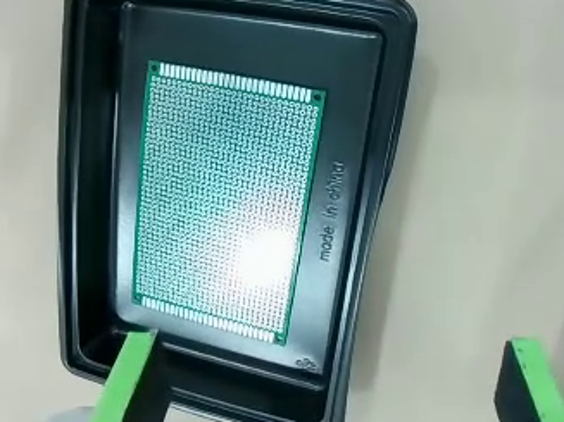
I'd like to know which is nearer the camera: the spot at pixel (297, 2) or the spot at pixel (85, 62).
The spot at pixel (297, 2) is closest.
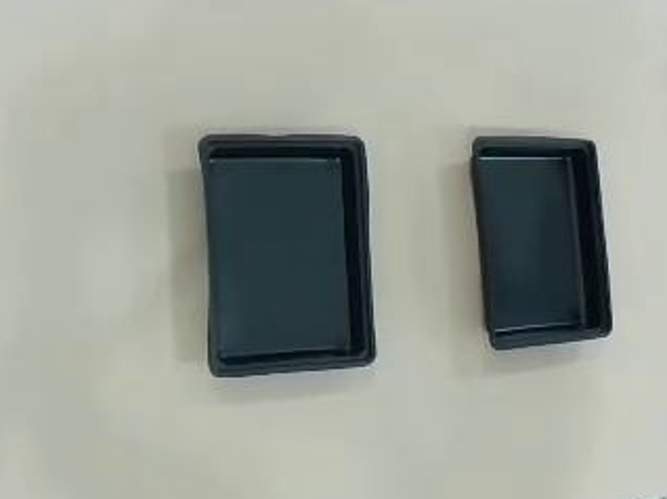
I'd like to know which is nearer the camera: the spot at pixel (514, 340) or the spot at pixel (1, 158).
The spot at pixel (1, 158) is closest.
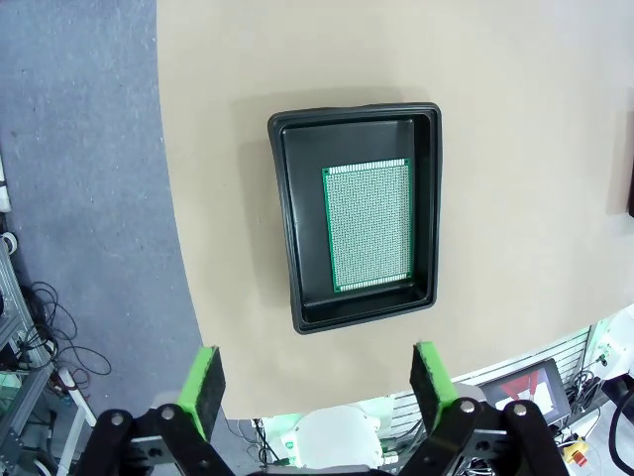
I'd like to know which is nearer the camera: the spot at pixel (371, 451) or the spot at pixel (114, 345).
The spot at pixel (371, 451) is closest.
